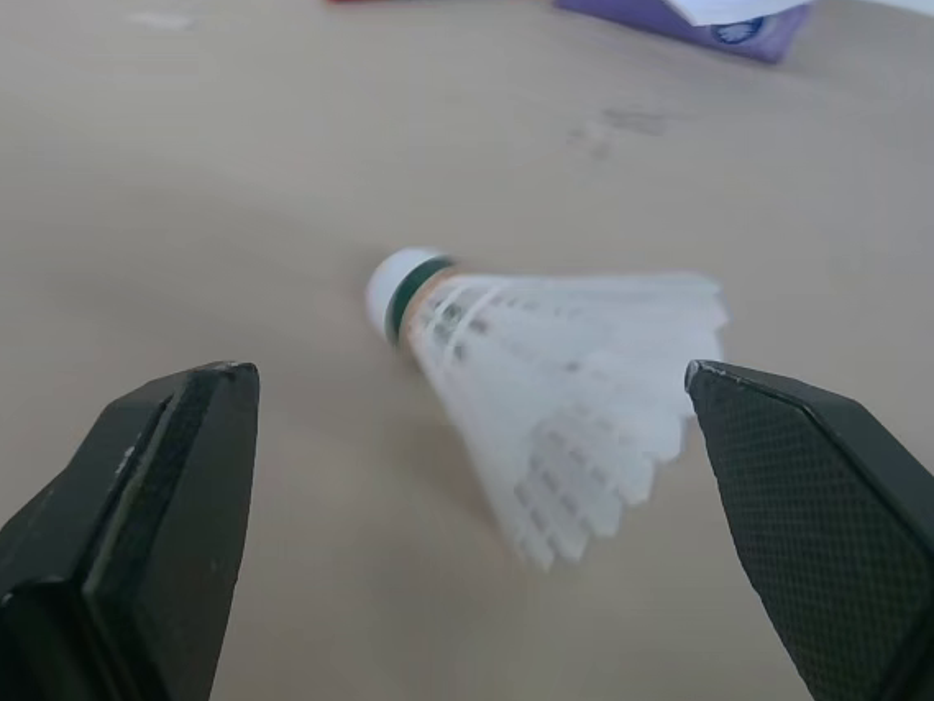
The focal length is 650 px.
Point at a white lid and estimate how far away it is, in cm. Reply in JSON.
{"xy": [393, 271], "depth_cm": 16.8}
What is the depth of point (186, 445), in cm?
6.8
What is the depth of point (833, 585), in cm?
6.7
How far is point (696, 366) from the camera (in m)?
0.100
